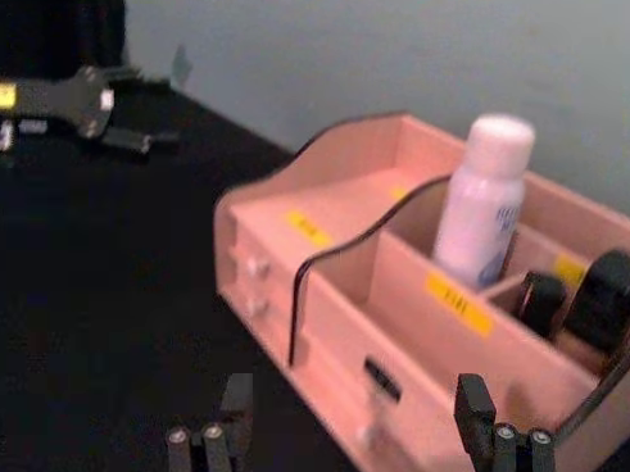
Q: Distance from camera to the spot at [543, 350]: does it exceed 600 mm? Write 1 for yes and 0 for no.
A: 0
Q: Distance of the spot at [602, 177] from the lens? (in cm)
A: 40.8 cm
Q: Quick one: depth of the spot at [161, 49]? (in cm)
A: 91.4 cm
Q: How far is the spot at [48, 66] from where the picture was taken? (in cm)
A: 96.8 cm
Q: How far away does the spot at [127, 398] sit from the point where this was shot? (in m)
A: 0.339 m
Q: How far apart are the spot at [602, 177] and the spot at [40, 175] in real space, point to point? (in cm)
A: 58.6 cm
